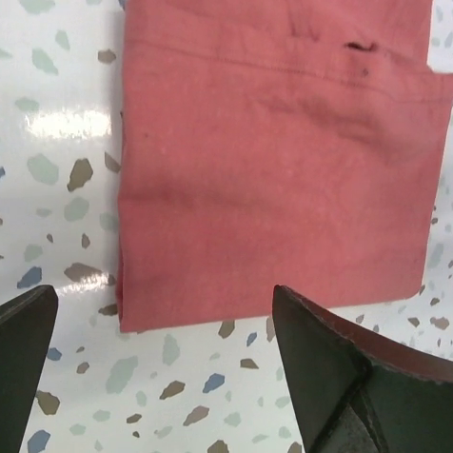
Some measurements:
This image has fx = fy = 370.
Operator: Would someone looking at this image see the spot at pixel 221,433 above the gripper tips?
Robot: No.
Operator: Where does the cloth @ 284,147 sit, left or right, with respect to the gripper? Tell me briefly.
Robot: For alignment with the cloth @ 284,147, the direction of travel is right.
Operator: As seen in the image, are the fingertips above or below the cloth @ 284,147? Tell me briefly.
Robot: The fingertips appear below the cloth @ 284,147 in the image.
